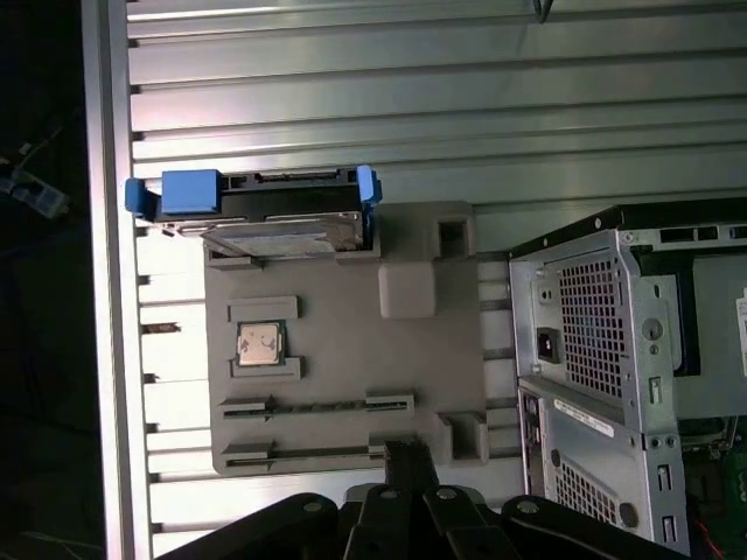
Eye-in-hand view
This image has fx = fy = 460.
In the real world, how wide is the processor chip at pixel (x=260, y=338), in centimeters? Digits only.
3.3
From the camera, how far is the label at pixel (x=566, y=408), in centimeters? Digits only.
27.6
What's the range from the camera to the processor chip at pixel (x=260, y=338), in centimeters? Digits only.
35.8
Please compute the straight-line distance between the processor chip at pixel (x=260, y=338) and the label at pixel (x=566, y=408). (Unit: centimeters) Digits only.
22.2
